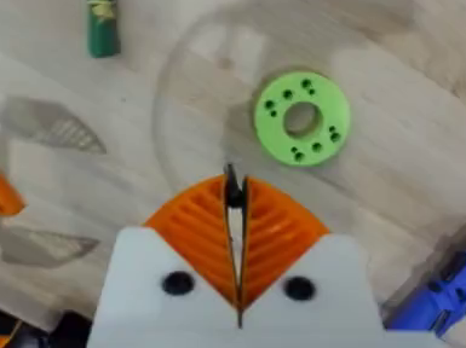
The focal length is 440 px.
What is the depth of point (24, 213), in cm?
46.4
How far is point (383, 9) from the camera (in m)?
0.402
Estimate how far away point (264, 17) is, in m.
0.404
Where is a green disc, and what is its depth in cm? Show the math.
Position in the image: (299, 90)
Endpoints: (254, 118), (350, 118)
Size in the image = 350 - 254 = 96 px
Real size: about 8.9 cm
Distance from the camera = focal length * real size / size in the image = 440 * 8.9 / 96 = 40.8 cm
